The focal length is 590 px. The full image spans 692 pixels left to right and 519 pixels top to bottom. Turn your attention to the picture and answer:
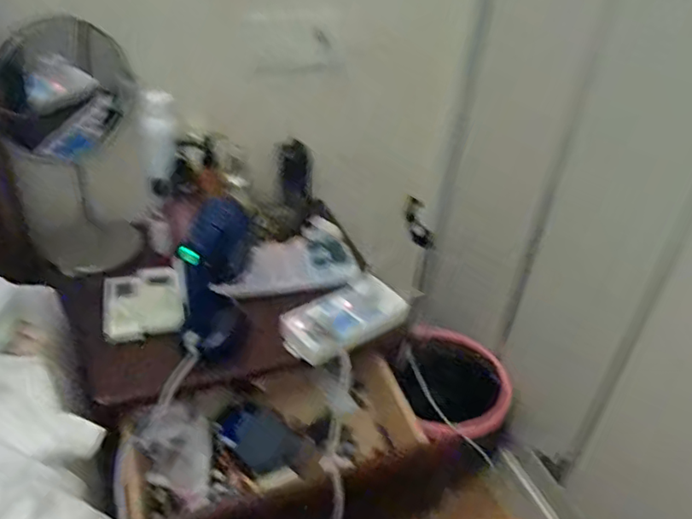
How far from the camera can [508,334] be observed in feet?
3.659

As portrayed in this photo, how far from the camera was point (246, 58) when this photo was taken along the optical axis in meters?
1.040

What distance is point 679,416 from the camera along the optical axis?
0.778 meters

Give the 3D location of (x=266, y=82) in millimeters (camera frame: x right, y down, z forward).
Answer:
(-142, -316, 1058)

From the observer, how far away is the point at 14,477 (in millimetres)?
614

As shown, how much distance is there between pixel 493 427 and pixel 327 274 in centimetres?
41.3

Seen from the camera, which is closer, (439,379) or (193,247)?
(193,247)

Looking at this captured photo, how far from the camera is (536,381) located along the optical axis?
1054mm

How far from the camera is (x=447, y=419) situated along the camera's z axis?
1.056 meters

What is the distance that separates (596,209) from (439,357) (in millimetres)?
371

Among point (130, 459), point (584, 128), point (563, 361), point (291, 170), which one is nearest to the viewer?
point (130, 459)

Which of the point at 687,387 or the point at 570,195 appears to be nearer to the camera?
the point at 687,387

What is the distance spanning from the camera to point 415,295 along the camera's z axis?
1.116 meters

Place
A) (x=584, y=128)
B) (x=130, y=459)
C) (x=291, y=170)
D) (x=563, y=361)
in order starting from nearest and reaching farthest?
(x=130, y=459) < (x=584, y=128) < (x=563, y=361) < (x=291, y=170)

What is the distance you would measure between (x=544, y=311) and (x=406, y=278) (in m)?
0.250

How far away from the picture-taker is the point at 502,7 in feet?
3.377

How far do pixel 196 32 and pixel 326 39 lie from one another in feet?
0.746

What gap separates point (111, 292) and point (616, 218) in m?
0.736

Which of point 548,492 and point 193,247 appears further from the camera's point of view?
point 548,492

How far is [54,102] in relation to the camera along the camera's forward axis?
118.6 cm

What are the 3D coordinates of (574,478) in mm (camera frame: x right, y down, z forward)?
(380, 364, 985)

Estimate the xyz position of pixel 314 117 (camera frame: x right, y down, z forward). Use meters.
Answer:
(-0.059, -0.264, 1.101)

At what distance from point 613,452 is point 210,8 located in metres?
0.964
